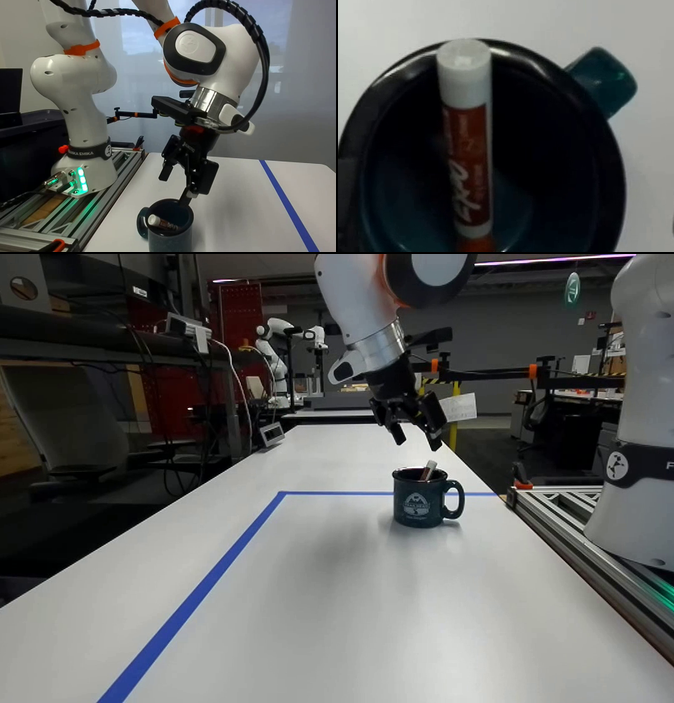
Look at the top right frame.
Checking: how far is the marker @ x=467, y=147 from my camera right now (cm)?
22.2 cm.

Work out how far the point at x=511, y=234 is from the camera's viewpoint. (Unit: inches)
11.5 in.

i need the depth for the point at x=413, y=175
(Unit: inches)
10.7 in.

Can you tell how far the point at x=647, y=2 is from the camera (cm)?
34.0 cm.

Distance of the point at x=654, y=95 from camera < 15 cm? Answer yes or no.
No.

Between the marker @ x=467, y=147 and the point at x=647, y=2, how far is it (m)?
0.164 m.

